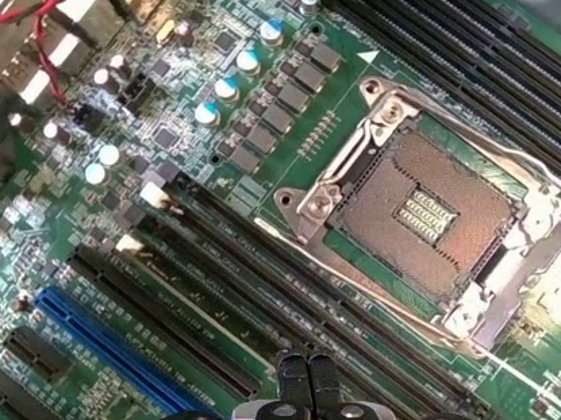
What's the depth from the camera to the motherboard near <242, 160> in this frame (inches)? Approximately 8.2 in.
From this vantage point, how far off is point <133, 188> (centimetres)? About 21.5 cm.
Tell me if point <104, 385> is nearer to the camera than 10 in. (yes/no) yes
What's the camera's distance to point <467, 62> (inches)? Estimated at 8.3 in.
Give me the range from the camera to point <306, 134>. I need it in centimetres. Point <306, 134> sits about 21.5 cm away.
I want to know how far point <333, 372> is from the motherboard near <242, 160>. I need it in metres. They're about 0.095 m apart.
